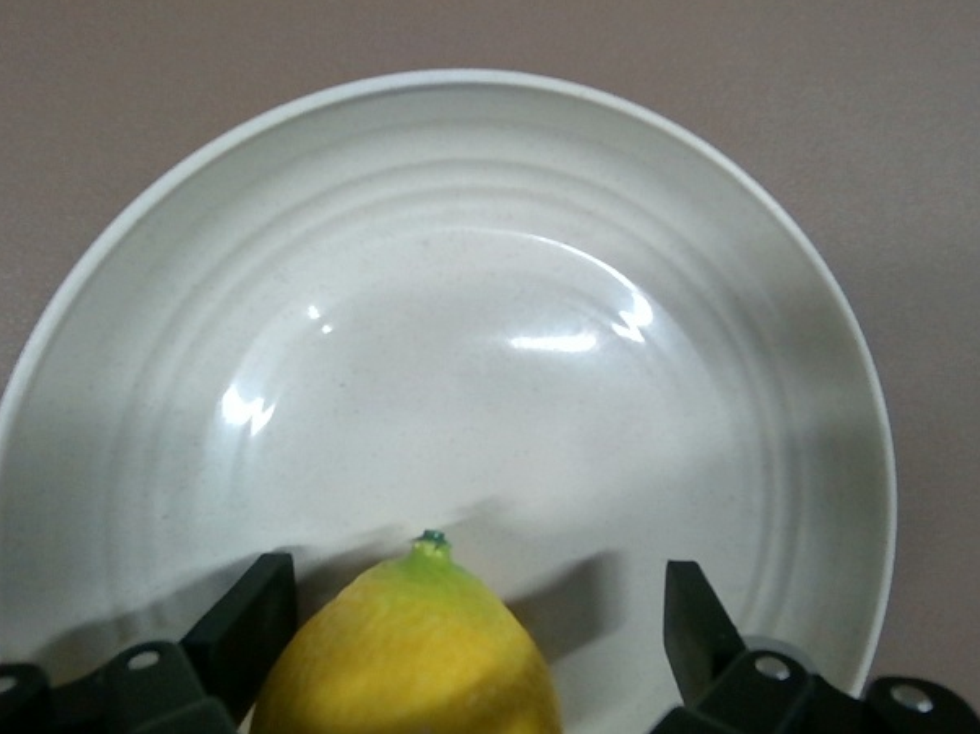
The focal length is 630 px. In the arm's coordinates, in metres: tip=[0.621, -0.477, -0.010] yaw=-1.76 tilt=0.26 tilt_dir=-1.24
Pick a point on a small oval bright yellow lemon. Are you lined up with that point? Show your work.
Small oval bright yellow lemon: pixel (409, 645)
Where the gripper would land: (479, 590)
Gap right in the picture ≈ -0.021 m
Gap up in the picture ≈ 0.007 m, ignoring height (the point only appears below the landing spot because of the viewpoint)
Picture right, in the arm's axes = (cos(yaw), sin(yaw)) = (cos(-1.76), sin(-1.76)) = (-0.188, -0.982)
Picture up, in the arm's axes = (-sin(yaw), cos(yaw)) = (0.982, -0.188)
Move = gap right × picture right + gap up × picture up = -0.021 × (-0.188, -0.982) + 0.007 × (0.982, -0.188) = (0.011, 0.019) m
New position = tip + move = (0.621, -0.477) + (0.011, 0.019) = (0.632, -0.458) m
Length of the move = √(0.011² + 0.019²) = 0.022 m
Lined up (within 0.02 m)? 0.022 ≥ 0.02, so no
